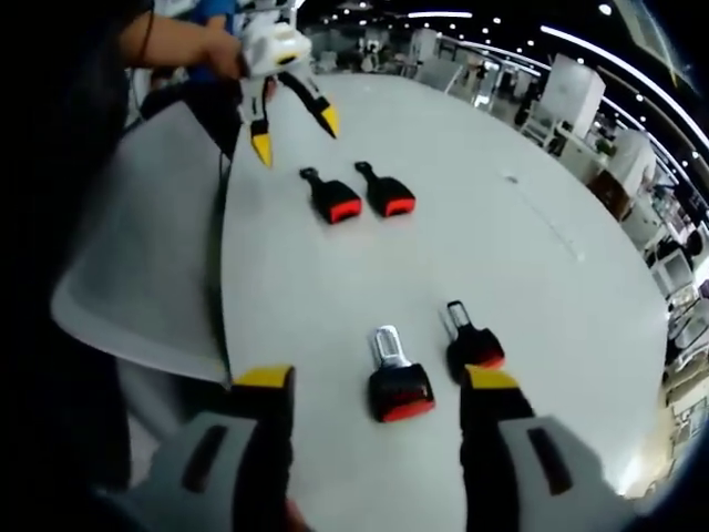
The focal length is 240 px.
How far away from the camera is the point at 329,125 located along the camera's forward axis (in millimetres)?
243

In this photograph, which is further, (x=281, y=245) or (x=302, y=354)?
(x=281, y=245)

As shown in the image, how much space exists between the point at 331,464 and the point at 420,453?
3.05 inches

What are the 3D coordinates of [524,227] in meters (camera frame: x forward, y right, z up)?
(0.353, 0.294, 0.076)

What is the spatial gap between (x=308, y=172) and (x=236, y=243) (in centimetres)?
18.0

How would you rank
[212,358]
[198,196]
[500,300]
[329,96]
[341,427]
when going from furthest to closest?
[329,96]
[198,196]
[500,300]
[212,358]
[341,427]

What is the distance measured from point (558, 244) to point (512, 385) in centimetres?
42.9

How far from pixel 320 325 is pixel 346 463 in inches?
5.35

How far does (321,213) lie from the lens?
311mm

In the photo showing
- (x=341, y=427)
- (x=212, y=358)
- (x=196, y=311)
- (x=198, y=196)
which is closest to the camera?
(x=341, y=427)

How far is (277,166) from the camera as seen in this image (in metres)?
0.388

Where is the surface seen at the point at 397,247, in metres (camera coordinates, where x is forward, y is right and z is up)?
(0.291, 0.041, 0.027)

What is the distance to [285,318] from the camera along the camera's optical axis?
22.3cm

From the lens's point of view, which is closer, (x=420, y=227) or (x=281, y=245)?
(x=281, y=245)

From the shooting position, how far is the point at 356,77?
1217 millimetres

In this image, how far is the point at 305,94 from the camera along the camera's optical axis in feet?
0.742

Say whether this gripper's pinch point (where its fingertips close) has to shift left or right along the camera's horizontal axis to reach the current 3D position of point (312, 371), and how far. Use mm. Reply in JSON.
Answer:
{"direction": "left", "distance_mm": 50}

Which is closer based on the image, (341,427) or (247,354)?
(341,427)

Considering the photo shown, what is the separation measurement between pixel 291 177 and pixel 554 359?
1.589 ft

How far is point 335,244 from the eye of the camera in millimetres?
286

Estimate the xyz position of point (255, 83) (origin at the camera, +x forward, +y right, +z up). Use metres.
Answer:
(0.193, -0.131, 0.223)

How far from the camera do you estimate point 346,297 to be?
0.800 feet

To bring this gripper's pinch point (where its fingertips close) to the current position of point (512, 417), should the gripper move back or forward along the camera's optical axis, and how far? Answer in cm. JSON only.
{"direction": "back", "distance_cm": 6.9}

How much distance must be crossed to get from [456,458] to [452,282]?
0.198 m

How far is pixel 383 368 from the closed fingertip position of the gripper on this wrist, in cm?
6.7

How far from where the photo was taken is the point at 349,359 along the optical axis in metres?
0.205

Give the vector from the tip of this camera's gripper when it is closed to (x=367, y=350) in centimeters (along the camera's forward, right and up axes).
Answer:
(8.6, -0.1, -1.5)
